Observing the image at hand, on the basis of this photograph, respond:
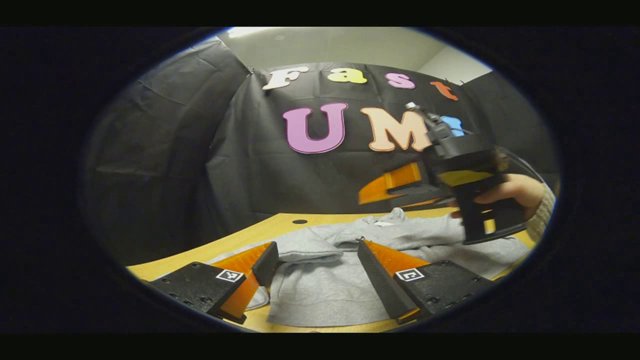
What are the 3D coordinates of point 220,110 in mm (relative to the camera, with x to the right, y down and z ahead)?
(-485, -402, 591)

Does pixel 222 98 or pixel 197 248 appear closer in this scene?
pixel 197 248

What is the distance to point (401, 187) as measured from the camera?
4.57 inches

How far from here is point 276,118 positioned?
0.640 meters

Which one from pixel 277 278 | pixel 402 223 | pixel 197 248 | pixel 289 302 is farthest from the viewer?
pixel 402 223

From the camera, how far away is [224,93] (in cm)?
56.5

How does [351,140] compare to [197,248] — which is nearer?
[197,248]

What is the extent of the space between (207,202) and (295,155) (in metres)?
0.486

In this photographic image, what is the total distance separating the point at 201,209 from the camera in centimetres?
59.4

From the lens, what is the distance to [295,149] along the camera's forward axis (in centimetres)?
62.8

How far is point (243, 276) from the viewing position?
7.0 cm

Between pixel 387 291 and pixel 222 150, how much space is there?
30.97 inches

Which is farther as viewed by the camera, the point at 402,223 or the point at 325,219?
the point at 325,219

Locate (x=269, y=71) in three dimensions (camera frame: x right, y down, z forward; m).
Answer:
(-0.287, -0.716, 0.663)

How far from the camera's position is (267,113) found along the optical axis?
25.33 inches

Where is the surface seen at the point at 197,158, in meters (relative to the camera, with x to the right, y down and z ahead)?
(-0.534, -0.120, 0.539)

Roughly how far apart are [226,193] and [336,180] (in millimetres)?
487

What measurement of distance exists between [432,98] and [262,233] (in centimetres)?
110.6

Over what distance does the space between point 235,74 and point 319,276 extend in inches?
39.21

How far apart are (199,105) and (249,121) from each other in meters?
0.265

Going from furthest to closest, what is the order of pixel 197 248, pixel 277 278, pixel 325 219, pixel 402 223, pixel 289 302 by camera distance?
pixel 325 219 → pixel 402 223 → pixel 197 248 → pixel 277 278 → pixel 289 302

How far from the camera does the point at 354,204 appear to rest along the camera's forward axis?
0.625 m

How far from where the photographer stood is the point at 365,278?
0.167 metres
